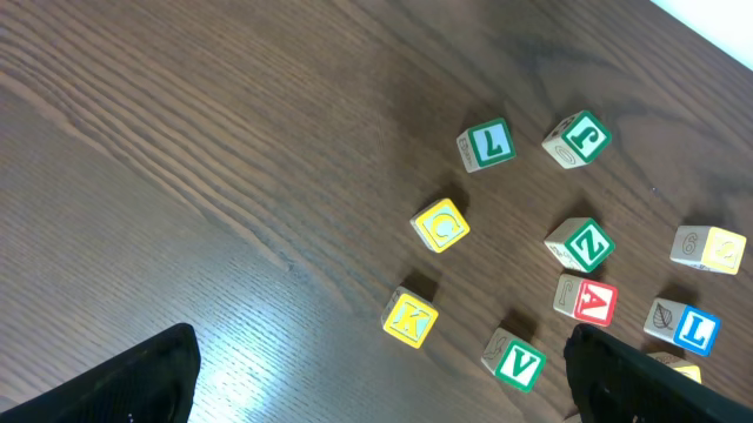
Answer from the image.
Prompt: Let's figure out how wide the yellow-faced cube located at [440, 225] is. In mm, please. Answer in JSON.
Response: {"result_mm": 33}

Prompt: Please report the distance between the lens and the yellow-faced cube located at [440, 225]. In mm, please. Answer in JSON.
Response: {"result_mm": 275}

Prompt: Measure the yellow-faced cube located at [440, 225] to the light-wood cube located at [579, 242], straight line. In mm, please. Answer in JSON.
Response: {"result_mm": 105}

